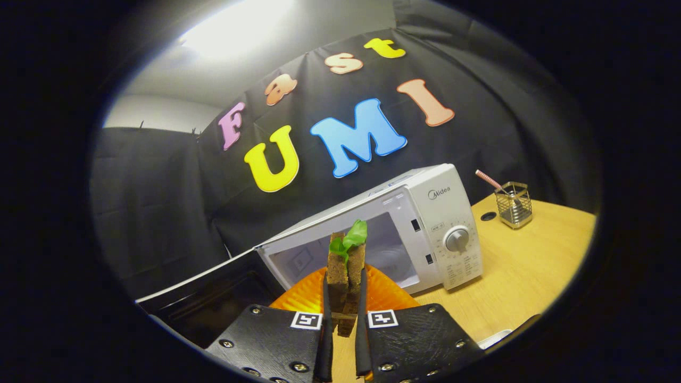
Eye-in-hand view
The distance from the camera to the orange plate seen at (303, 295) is 8.9 centimetres.
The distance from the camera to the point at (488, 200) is 50.7 centimetres.
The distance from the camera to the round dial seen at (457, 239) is 20.1 centimetres.
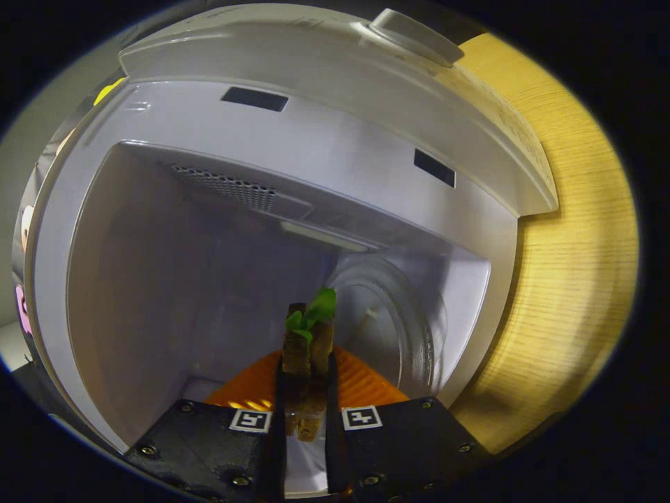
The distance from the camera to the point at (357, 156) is 7.4 centimetres.
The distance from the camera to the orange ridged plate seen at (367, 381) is 9.3 centimetres.
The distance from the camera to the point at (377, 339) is 15.5 centimetres.
